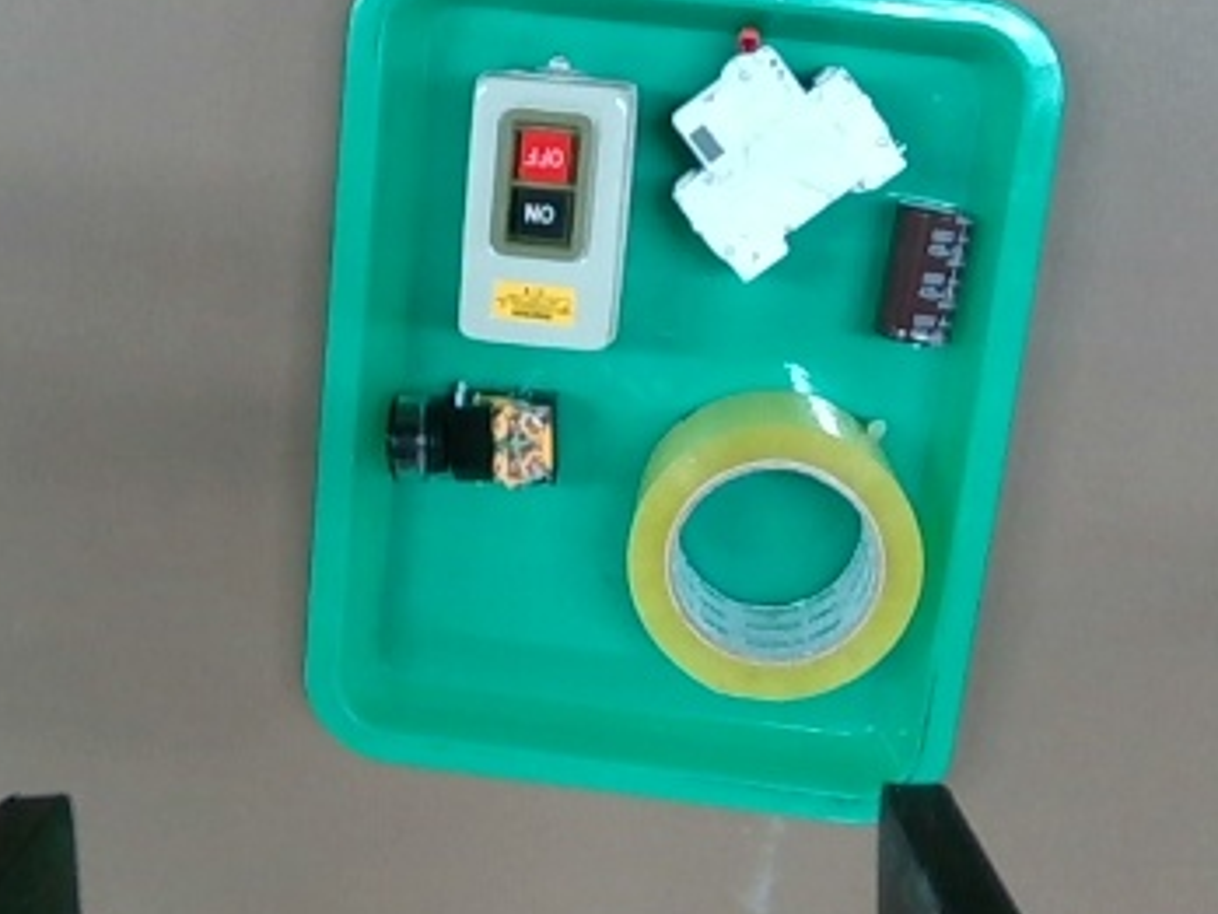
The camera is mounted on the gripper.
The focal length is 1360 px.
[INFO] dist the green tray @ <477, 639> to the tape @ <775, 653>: 0.129 m
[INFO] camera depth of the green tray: 0.580 m
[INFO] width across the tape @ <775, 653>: 0.110 m
